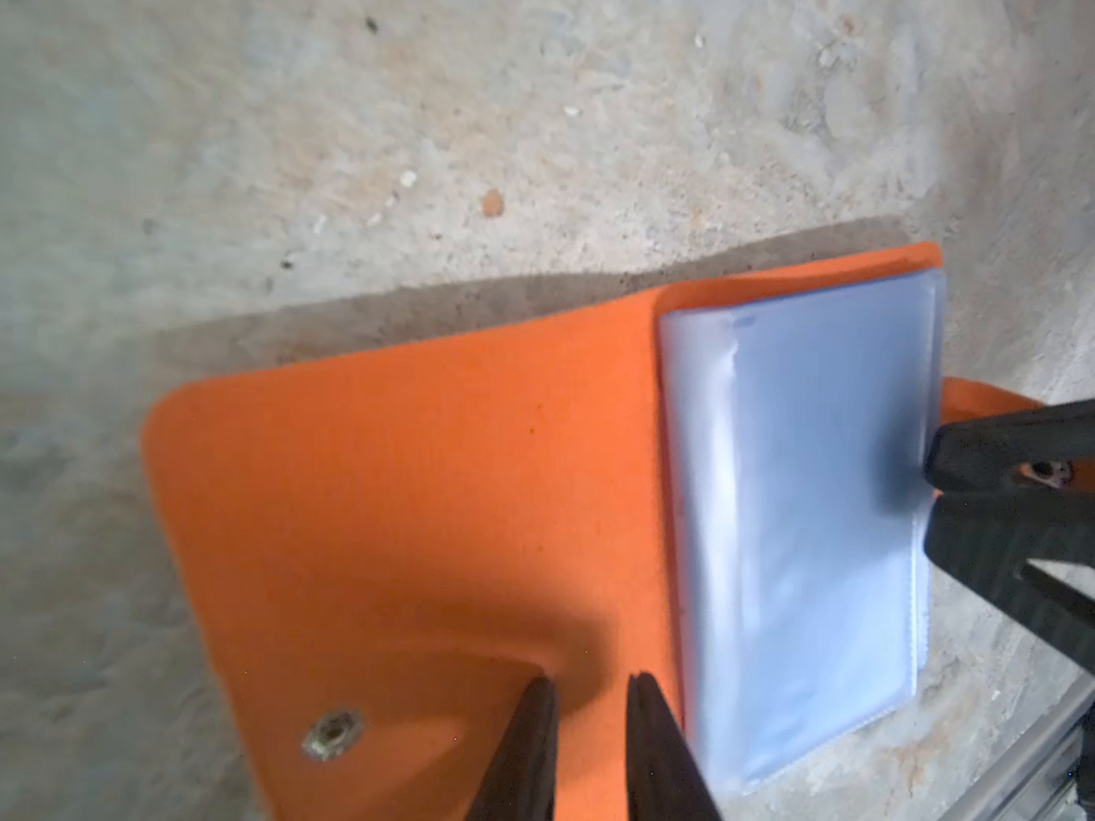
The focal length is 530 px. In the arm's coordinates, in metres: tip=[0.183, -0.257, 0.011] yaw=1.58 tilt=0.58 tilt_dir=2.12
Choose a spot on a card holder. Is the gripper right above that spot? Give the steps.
Card holder: at (392, 488)
Going straight down, the gripper lands at: (572, 689)
Error right in the picture ~ -0.030 m
Error up in the picture ~ 0.041 m
Picture right, in the arm's axes = (cos(yaw), sin(yaw)) = (cos(1.58), sin(1.58)) = (-0.009, 1.000)
Picture up, in the arm's axes = (-sin(yaw), cos(yaw)) = (-1.000, -0.009)
Move = error right * picture right + error up * picture up = -0.030 * (-0.009, 1.000) + 0.041 * (-1.000, -0.009) = (-0.041, -0.030) m
New position = tip + move = (0.183, -0.257) + (-0.041, -0.030) = (0.142, -0.287) m
Length of the move = sqrt((-0.041)**2 + (-0.030)**2) = 0.051 m
Lined up (within 0.02 m)? 0.051 >= 0.02, so no
